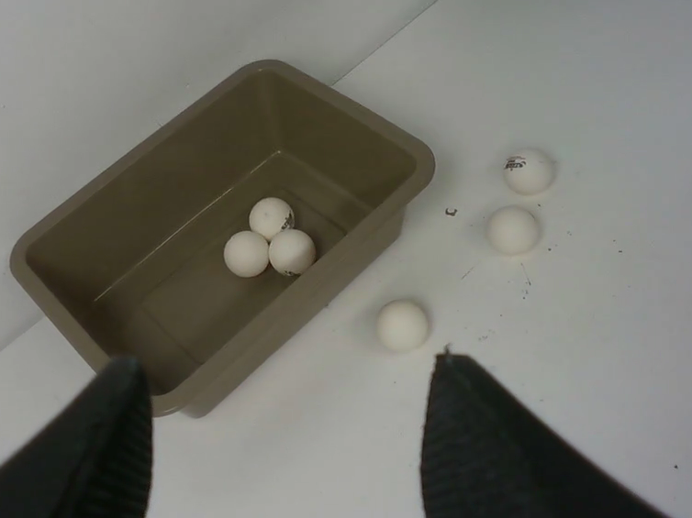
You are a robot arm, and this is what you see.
Should I advise someone starting from the table tennis ball seen at (247,247) to search to the left in the image for the plain off-white ball seen at (511,226)?
no

When the plain off-white ball seen at (511,226) is dragged toward the photo's centre, which side of it leads, left or right?
left

